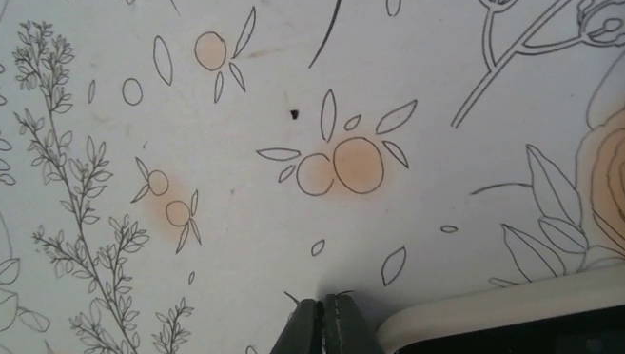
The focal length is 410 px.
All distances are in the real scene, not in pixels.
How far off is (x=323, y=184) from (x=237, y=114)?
2.6 cm

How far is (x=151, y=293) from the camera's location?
0.354ft

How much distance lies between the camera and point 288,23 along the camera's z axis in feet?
0.29

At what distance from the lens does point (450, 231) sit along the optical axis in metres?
0.09

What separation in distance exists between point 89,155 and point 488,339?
0.342ft

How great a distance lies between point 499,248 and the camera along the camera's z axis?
8.7 cm

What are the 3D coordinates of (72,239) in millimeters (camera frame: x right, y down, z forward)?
(-65, 17, 111)

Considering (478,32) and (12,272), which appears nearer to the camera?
(478,32)

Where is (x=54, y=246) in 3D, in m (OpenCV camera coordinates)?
(-0.071, 0.019, 0.112)

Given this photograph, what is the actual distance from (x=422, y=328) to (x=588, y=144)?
0.168 feet

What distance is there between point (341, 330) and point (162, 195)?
0.06 metres

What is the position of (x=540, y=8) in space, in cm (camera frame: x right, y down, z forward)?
(4.4, -3.3, 7.7)

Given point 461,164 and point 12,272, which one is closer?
point 461,164

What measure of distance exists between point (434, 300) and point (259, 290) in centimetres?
4.2

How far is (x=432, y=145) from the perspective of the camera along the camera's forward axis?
8.6 centimetres

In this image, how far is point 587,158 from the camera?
80 millimetres

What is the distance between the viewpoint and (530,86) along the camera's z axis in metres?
0.08

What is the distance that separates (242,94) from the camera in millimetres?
93

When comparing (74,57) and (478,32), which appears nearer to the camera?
(478,32)

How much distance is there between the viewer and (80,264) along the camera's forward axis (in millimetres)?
112
